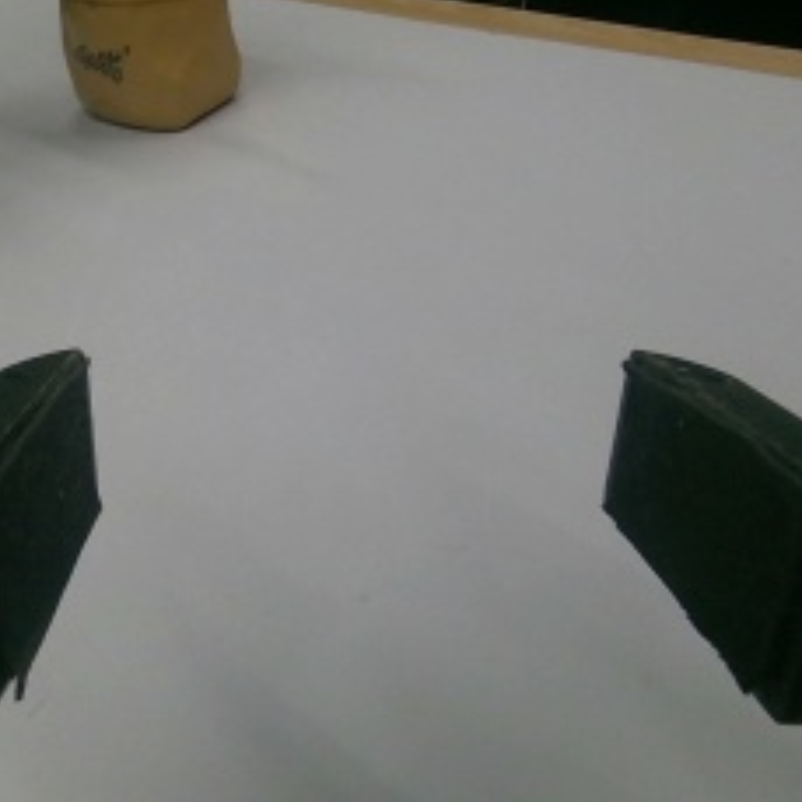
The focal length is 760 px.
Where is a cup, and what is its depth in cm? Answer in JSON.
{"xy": [145, 47], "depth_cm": 33.0}
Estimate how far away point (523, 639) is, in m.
0.16
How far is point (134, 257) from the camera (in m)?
0.28
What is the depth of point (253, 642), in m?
0.16
